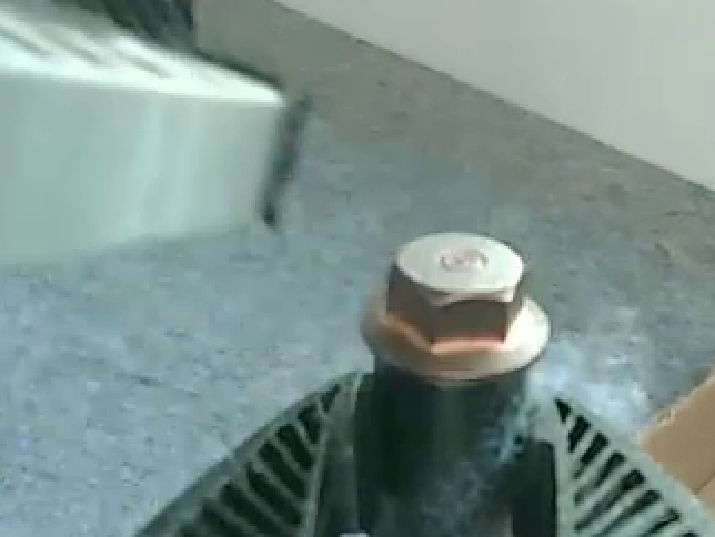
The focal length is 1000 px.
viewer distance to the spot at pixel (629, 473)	10.2 centimetres
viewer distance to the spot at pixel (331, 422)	11.3 centimetres
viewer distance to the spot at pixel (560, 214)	45.5 centimetres
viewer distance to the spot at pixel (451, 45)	58.3 centimetres
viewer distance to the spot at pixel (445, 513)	11.1 centimetres
